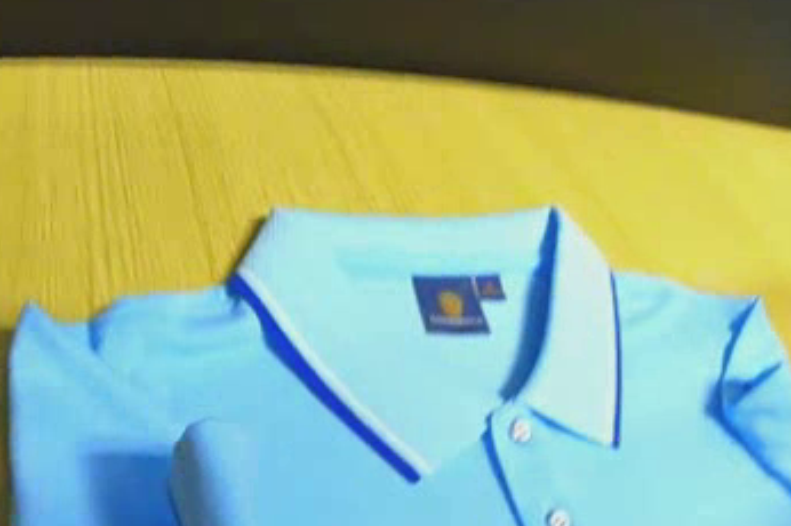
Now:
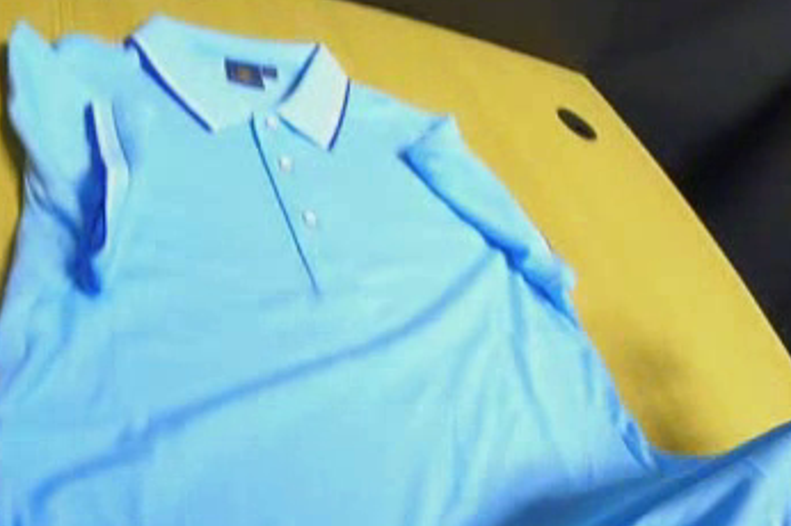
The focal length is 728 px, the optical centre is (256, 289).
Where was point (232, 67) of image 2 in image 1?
[427, 293]
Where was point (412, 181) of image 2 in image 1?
[737, 459]
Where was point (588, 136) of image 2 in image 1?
out of view
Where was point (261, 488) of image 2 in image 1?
out of view
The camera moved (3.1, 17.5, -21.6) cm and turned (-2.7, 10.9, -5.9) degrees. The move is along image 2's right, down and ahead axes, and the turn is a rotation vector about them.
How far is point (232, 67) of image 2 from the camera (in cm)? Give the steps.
Match in image 1: (427, 293)
Lens distortion: too large to triangulate
Estimated depth ~ 50.7 cm
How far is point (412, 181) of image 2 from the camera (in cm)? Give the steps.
Match in image 1: (737, 459)
Lens distortion: too large to triangulate
Estimated depth ~ 50.1 cm
